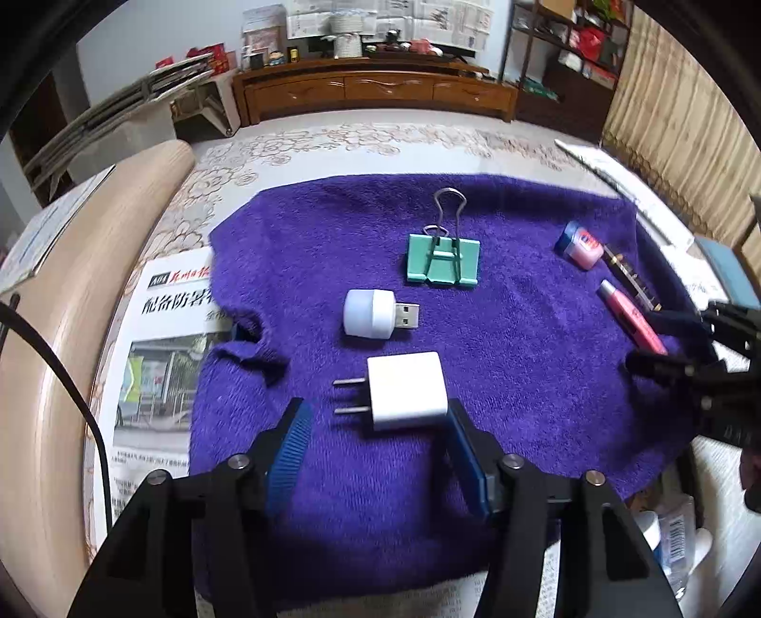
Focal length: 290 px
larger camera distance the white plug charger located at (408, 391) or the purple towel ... purple towel
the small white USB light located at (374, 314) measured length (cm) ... 3.6
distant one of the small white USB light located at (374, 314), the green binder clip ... green binder clip
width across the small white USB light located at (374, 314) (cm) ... 2.2
